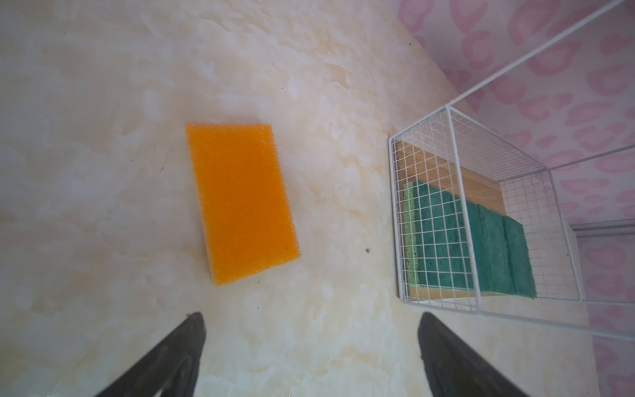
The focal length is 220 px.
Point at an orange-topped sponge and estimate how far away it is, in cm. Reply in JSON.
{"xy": [248, 222], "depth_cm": 17.3}
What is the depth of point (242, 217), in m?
0.172
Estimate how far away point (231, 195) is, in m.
0.171
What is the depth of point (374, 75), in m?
0.328
